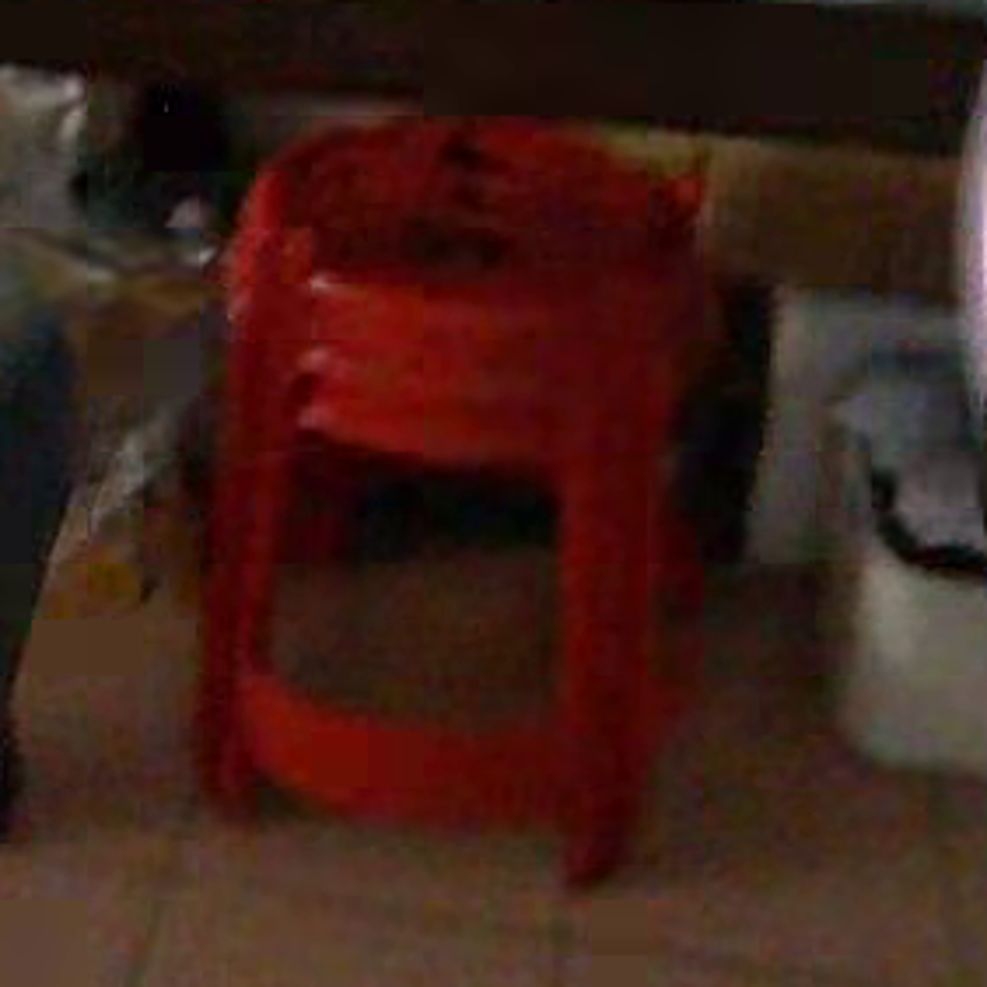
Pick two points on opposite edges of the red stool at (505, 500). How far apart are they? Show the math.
Real size ≈ 30.0 cm
Edges: (214, 478), (674, 513)
Apparent size = sqrt((674 - 214)^2 + (513 - 478)^2) = 461 px
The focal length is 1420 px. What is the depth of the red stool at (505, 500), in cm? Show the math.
Distance from the camera = focal length * real size / apparent size = 1420 * 30.0 / 461 = 92.4 cm
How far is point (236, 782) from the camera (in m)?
1.079
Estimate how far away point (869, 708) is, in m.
1.050
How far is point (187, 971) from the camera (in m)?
0.964
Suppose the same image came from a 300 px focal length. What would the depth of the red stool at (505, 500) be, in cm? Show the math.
Distance from the camera = focal length * real size / apparent size = 300 * 30.0 / 461 = 19.5 cm
